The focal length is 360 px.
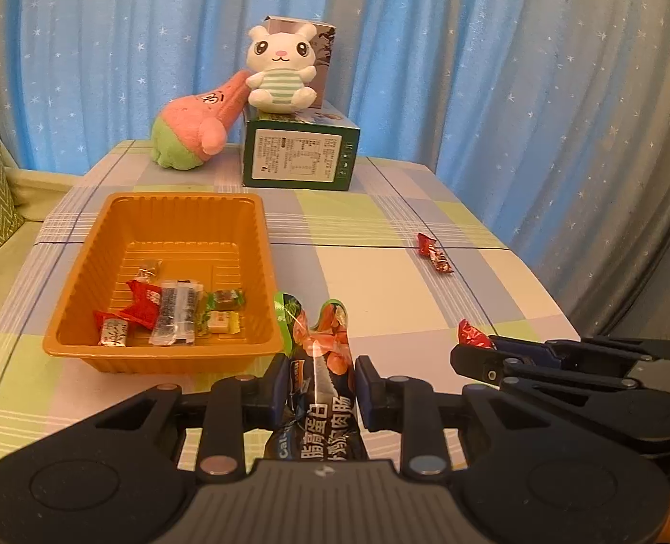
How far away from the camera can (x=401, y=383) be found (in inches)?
3.94

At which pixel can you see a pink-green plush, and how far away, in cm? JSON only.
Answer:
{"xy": [195, 129], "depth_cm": 57.9}

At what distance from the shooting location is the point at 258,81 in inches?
21.61

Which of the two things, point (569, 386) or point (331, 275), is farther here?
point (331, 275)

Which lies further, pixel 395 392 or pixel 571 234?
pixel 571 234

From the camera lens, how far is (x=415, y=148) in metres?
0.93

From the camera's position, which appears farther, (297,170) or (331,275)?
(297,170)

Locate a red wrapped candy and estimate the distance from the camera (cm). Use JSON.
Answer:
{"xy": [435, 260], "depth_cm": 53.2}

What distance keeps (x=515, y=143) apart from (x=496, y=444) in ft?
3.36

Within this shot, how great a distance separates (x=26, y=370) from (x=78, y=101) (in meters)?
1.07

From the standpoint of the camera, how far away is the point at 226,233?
47.4 centimetres

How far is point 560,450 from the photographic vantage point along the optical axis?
0.06 m

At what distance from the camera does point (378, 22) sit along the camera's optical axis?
0.73 metres

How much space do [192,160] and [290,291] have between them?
0.36 m

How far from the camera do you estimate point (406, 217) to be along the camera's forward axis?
64.4 centimetres

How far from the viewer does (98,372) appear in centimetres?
28.0

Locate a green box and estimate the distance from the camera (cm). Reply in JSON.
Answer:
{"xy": [300, 158], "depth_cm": 61.4}

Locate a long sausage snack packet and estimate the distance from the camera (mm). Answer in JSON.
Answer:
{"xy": [321, 342], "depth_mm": 151}

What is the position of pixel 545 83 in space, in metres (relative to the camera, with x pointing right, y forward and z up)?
(0.583, 0.759, 0.519)

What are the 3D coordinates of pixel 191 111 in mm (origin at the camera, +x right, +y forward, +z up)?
(-267, 586, 305)

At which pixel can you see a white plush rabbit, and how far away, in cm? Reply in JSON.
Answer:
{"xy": [281, 77], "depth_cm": 54.9}

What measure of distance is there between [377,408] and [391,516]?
50 mm
